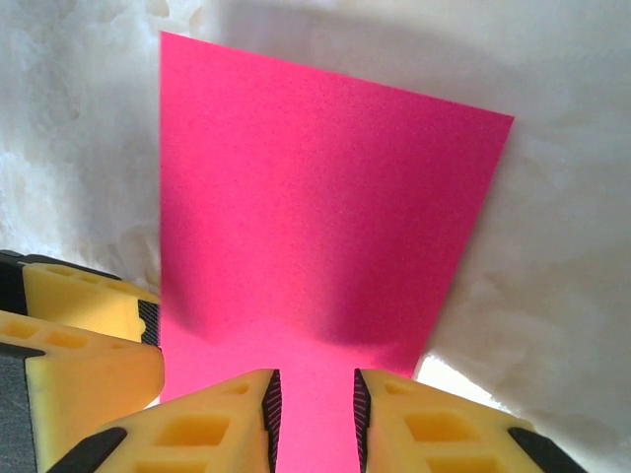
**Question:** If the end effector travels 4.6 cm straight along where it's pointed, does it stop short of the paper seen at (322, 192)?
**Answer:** No.

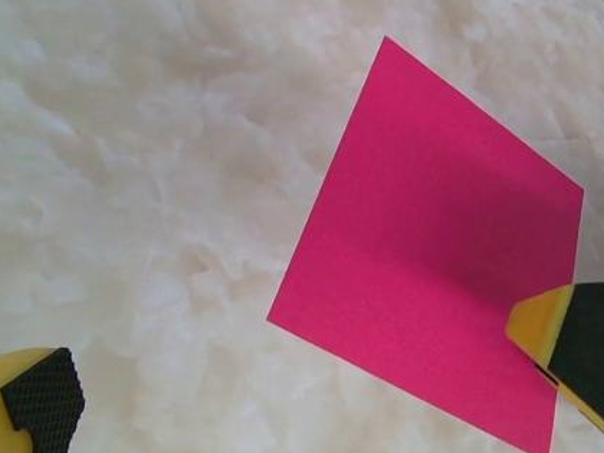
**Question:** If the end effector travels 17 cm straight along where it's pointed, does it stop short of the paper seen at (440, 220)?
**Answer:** Yes.

